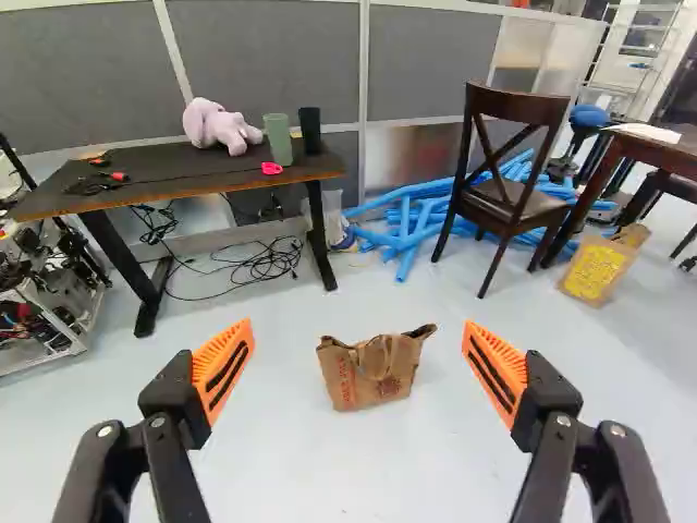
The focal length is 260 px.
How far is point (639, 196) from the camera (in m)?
1.668
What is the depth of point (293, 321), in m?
1.238
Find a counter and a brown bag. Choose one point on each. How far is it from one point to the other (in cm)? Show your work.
Counter: at (229, 182), depth ~ 90.8 cm
Brown bag: at (373, 375), depth ~ 87.5 cm
Offset across the image ~ 83.1 cm
Depth offset = 90.8 - 87.5 = 3.3 cm
Distance = sqrt(offset across the image**2 + depth offset**2) = sqrt(83.1**2 + 3.3**2) = 83.2 cm
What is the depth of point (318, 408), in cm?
95.0
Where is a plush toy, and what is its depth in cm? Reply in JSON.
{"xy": [221, 129], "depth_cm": 107.6}
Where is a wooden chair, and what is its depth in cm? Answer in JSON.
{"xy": [502, 201], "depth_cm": 110.3}
